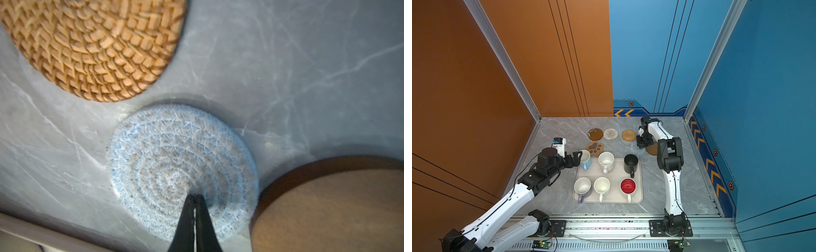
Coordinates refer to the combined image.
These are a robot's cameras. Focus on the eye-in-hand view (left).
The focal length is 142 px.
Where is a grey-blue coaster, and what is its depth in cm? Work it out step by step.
Position in the image: (181, 166)
Opposite edges: (110, 172), (257, 172)
Size in the image = 257 - 110 = 147 px
True size ~ 9.8 cm
Distance = focal length * true size / size in the image = 142 * 9.8 / 147 = 9.5 cm
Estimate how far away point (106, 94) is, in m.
0.08
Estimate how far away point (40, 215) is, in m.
0.15
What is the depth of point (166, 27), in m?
0.07
